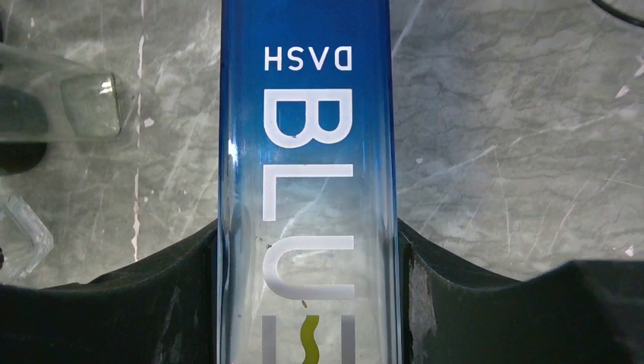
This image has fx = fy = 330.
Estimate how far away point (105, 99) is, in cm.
25.5
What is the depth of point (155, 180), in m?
0.255
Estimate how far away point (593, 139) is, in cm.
19.2
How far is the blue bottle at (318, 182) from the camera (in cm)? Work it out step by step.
Physical span: about 5.7 cm
Endpoints: (219, 182), (394, 182)
Apparent span = 394 - 219 = 175 px
Distance = focal length * physical span / apparent span = 330 * 5.7 / 175 = 10.7 cm
